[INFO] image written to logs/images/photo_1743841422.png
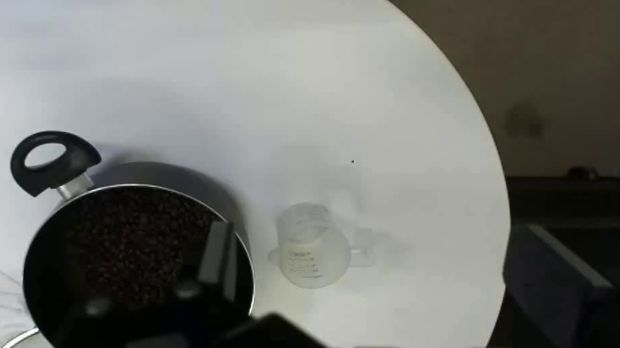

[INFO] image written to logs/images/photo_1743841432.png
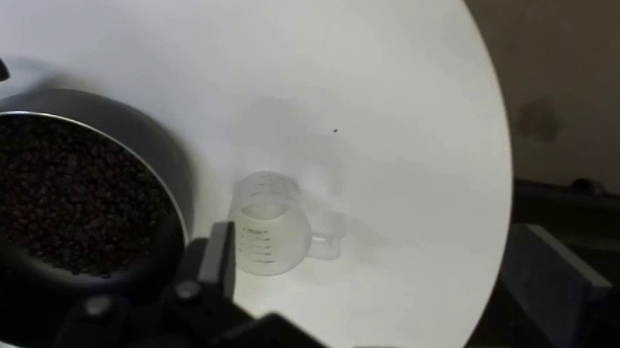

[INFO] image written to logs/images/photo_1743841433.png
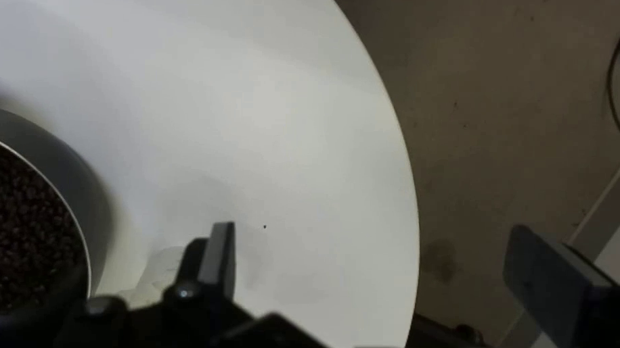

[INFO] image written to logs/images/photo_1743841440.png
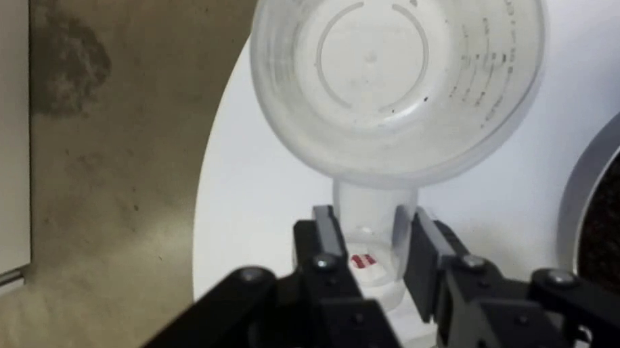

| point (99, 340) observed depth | 174.2 cm |
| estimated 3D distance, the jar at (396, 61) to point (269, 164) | 31.3 cm |
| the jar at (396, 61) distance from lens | 17.5 cm |
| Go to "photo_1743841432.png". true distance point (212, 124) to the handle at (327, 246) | 19.5 cm |
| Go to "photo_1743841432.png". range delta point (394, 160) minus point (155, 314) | 42.3 cm |
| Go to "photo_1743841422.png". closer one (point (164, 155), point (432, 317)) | point (164, 155) |
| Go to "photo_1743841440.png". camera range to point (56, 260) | 176.1 cm |
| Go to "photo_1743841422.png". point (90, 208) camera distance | 57.1 cm |
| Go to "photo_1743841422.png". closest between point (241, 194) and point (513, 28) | point (241, 194) |
